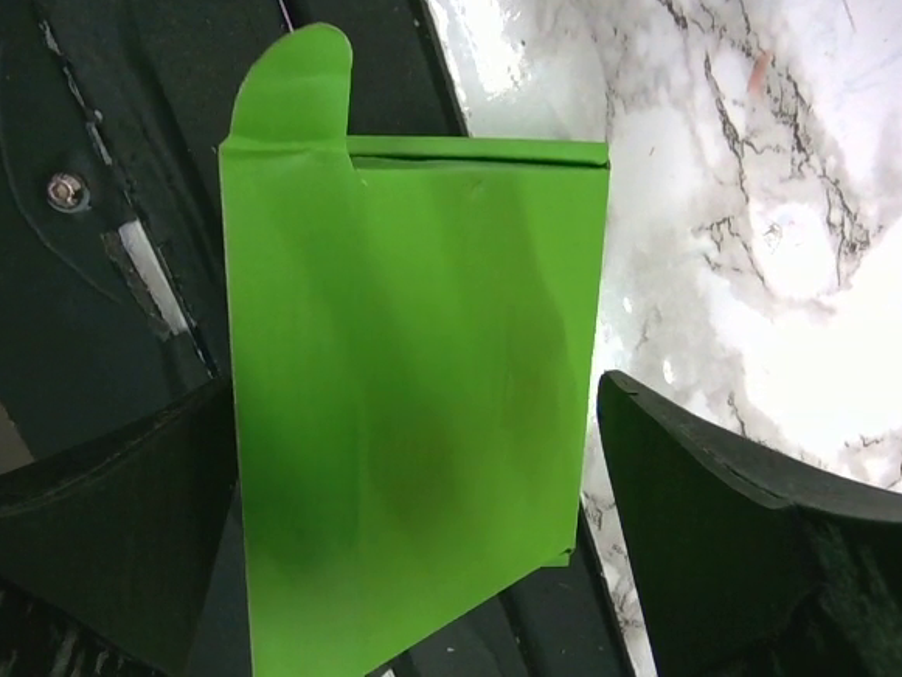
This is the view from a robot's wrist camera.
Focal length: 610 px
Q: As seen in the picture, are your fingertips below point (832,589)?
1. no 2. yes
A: 1.
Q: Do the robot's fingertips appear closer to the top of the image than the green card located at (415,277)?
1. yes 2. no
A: 2.
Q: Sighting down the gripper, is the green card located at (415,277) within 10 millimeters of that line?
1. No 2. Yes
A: 1.
